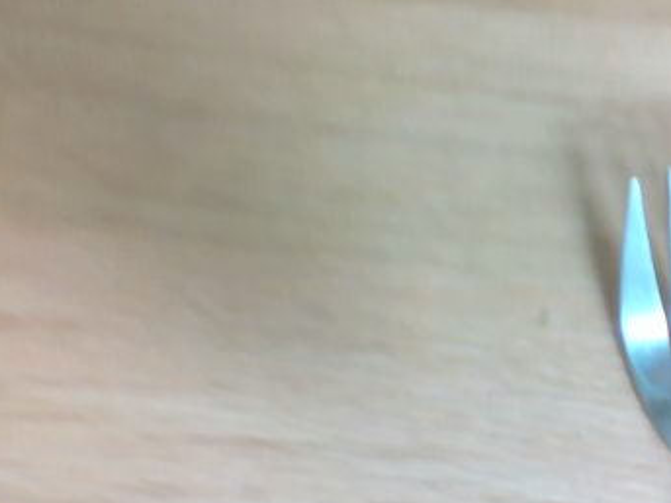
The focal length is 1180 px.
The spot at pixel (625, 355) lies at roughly eight inches from the camera.
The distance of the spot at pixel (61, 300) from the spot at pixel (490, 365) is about three inches.
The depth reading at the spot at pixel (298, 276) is nine inches.
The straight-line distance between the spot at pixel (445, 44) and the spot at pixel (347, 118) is one inch.
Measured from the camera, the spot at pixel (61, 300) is nine inches away.
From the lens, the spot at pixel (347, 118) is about nine inches away.
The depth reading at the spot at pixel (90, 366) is nine inches.
